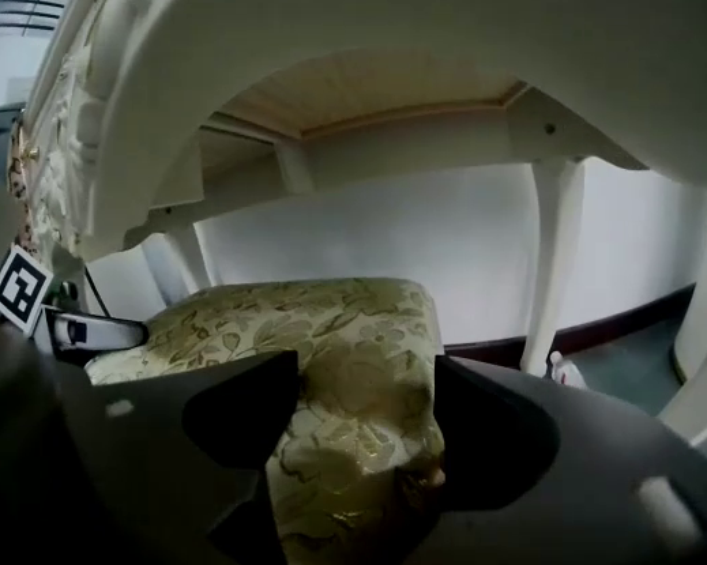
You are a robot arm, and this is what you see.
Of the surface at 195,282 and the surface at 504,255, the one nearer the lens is the surface at 504,255.
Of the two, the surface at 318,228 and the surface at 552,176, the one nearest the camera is the surface at 552,176.
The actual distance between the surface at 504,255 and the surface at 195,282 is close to 0.82 meters.
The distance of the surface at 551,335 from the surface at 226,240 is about 0.86 meters.
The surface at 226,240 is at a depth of 0.54 meters.
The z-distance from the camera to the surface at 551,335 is 0.34 meters.
